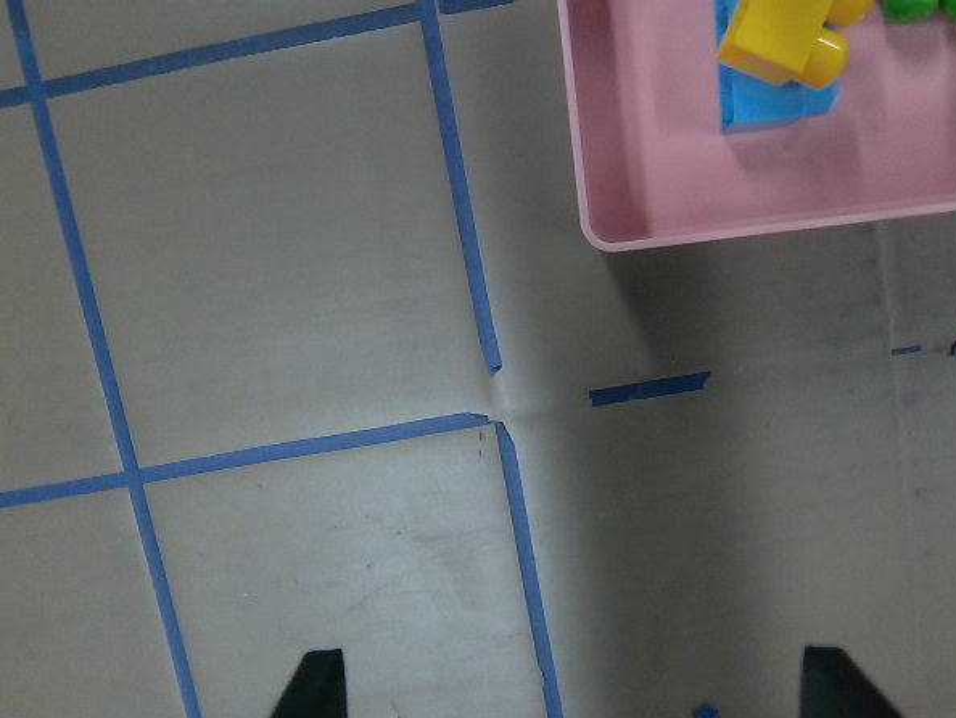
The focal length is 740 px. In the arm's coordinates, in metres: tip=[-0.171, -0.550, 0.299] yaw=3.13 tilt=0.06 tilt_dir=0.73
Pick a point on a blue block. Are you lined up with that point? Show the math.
Blue block: pixel (757, 105)
Spot straight below the gripper: (561, 409)
Offset right in the picture ≈ 0.104 m
Offset up in the picture ≈ 0.171 m
Picture right, in the arm's axes = (cos(yaw), sin(yaw)) = (cos(3.13), sin(3.13)) = (-1.000, 0.012)
Picture up, in the arm's axes = (-sin(yaw), cos(yaw)) = (-0.012, -1.000)
Move = offset right × picture right + offset up × picture up = 0.104 × (-1.000, 0.012) + 0.171 × (-0.012, -1.000) = (-0.106, -0.170) m
New position = tip + move = (-0.171, -0.550) + (-0.106, -0.170) = (-0.277, -0.720) m
Length of the move = √((-0.106)² + (-0.170)²) = 0.200 m
Lined up (within 0.02 m)? 0.200 ≥ 0.02, so no
